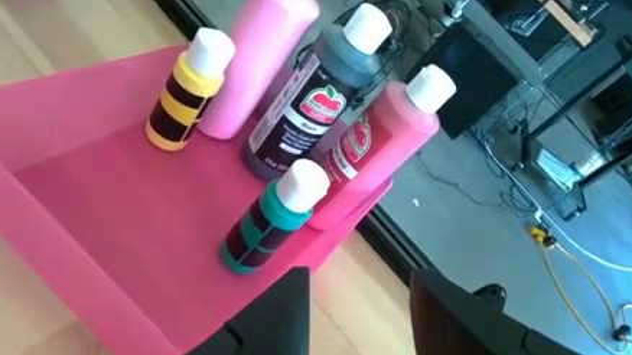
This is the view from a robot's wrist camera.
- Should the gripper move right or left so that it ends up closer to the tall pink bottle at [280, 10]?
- left
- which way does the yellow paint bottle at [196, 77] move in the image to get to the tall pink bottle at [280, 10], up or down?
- up
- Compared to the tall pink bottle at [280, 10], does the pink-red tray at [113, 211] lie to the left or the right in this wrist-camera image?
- left
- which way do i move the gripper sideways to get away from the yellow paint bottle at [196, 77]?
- right
